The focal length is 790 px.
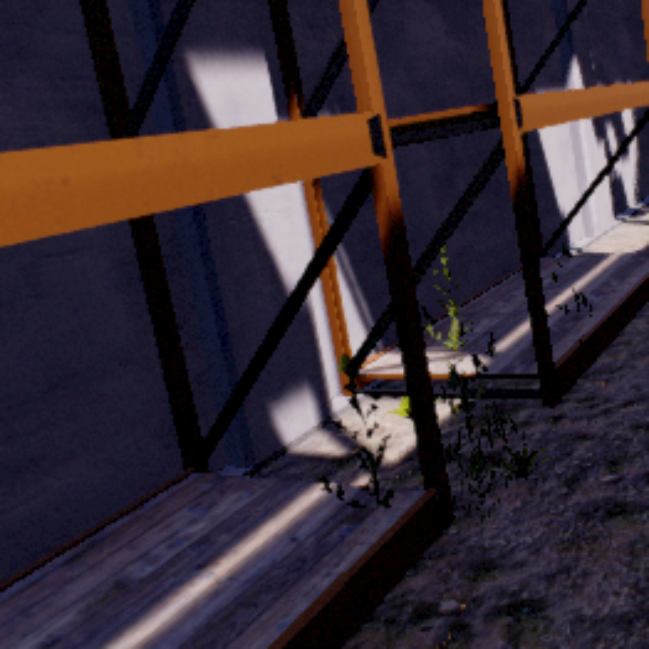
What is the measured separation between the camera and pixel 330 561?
3933 millimetres

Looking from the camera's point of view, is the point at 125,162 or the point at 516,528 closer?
the point at 125,162

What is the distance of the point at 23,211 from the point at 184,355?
3113 millimetres

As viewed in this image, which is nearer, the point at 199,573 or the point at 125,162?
the point at 125,162

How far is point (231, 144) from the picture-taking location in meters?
3.13

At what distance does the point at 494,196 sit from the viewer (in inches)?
367

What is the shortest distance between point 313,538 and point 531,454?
1.33 metres

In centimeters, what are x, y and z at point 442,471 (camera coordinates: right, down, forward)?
(67, 78, 436)

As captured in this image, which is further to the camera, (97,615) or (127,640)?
(97,615)

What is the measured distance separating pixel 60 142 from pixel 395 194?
2045mm

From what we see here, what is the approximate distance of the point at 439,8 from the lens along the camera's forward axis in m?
8.34

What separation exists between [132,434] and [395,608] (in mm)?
2139

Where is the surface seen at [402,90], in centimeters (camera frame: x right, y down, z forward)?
(81, -236, 771)

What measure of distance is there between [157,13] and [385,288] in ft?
10.7

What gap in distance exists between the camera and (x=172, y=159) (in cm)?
290

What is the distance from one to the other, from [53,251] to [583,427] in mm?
3449

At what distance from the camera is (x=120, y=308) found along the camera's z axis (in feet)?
16.9

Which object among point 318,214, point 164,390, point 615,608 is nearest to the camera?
point 615,608

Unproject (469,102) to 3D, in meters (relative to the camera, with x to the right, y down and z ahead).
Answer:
(1.71, -2.59, 8.85)

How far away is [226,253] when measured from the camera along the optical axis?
218 inches

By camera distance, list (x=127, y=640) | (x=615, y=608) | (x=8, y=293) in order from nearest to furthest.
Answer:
(x=615, y=608), (x=127, y=640), (x=8, y=293)

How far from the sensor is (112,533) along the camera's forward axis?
4827 millimetres

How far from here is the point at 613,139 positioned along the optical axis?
13.3 metres
